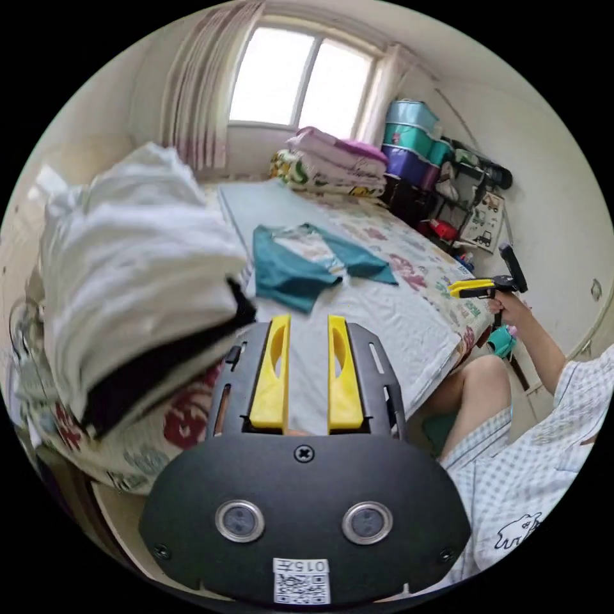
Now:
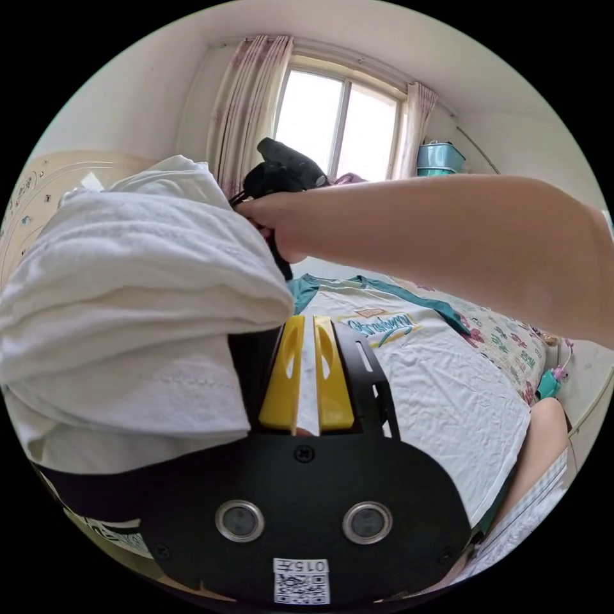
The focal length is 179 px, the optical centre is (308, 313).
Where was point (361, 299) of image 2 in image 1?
[311, 248]
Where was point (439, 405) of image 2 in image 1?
[370, 330]
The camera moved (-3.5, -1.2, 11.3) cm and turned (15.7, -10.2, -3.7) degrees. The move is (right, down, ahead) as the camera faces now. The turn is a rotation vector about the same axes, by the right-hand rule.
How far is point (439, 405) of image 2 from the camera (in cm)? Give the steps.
In image 1: (370, 330)
Lens distortion: too large to triangulate
Estimated depth ≈ 29.1 cm
